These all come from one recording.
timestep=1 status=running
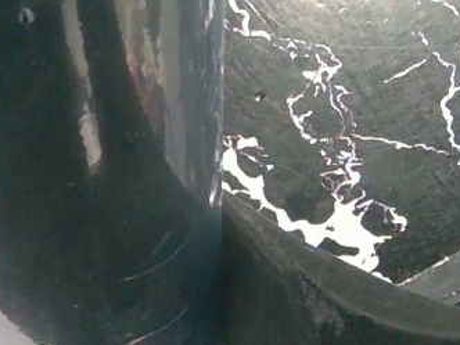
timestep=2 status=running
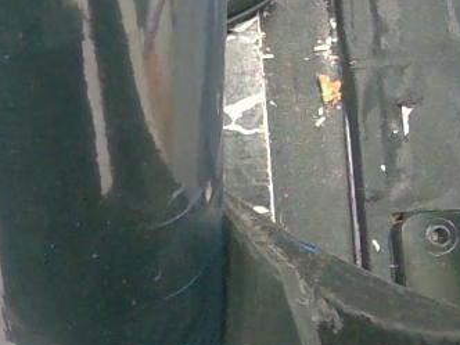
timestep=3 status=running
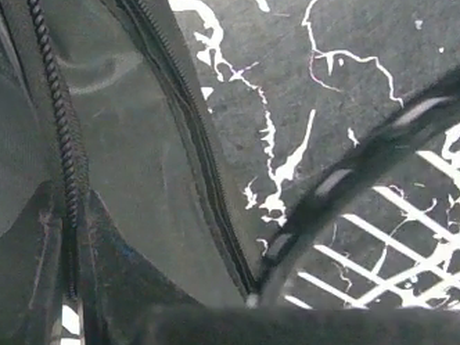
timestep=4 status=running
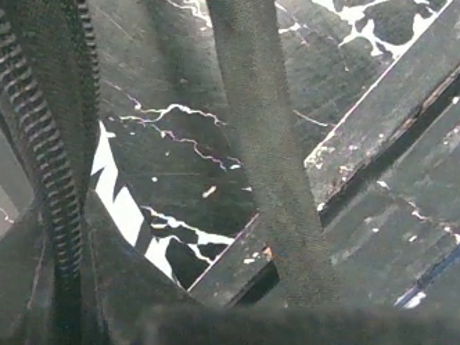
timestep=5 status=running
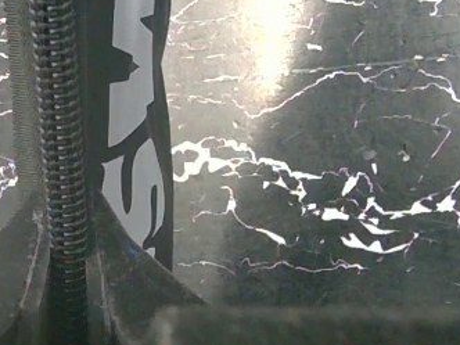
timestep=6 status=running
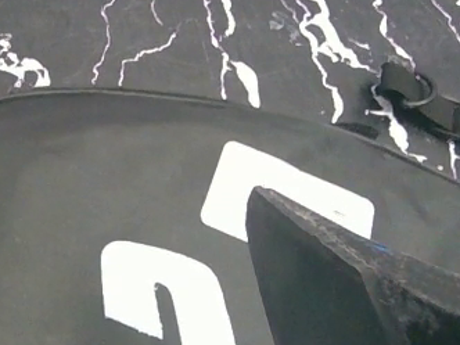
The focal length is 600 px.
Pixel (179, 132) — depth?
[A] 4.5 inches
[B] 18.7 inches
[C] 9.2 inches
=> [C] 9.2 inches
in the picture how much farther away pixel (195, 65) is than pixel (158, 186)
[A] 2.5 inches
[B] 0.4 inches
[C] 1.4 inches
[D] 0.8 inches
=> [A] 2.5 inches
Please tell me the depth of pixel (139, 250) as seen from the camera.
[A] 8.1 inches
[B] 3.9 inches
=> [A] 8.1 inches
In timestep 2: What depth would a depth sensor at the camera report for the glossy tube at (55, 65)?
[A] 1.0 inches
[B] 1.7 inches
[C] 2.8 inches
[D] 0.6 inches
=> [C] 2.8 inches
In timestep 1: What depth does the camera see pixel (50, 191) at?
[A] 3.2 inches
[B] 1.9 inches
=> [A] 3.2 inches
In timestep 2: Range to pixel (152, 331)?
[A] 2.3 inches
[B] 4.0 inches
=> [B] 4.0 inches
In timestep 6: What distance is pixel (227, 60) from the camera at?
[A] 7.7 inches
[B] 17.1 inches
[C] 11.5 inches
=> [C] 11.5 inches
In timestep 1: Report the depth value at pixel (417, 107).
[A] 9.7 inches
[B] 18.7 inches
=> [A] 9.7 inches
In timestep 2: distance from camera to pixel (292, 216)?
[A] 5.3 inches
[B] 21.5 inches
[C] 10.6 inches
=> [C] 10.6 inches
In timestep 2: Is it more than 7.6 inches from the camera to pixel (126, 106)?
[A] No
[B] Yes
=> [A] No
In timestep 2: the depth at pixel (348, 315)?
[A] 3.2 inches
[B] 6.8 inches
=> [A] 3.2 inches
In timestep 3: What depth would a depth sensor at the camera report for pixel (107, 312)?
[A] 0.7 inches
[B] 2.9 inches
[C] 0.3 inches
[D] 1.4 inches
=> [B] 2.9 inches
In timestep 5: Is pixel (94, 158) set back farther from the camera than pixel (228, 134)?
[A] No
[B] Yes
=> [A] No
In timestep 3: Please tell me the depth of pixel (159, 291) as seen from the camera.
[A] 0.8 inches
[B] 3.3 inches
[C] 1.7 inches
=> [B] 3.3 inches
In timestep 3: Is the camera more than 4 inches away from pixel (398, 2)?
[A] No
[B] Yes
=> [B] Yes
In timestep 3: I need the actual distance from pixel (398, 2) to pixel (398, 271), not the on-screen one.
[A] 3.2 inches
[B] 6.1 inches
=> [B] 6.1 inches
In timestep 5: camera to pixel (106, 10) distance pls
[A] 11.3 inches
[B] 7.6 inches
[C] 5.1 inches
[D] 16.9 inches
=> [C] 5.1 inches
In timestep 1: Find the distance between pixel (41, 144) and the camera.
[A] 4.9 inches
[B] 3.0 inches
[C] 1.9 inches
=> [B] 3.0 inches
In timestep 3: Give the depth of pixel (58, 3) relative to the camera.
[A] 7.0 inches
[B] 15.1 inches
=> [A] 7.0 inches
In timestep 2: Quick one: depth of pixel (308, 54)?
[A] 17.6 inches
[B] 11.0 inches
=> [B] 11.0 inches
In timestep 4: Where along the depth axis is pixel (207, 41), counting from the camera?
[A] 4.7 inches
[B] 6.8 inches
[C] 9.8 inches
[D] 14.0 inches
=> [C] 9.8 inches
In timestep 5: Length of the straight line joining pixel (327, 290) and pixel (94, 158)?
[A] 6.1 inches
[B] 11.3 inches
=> [B] 11.3 inches
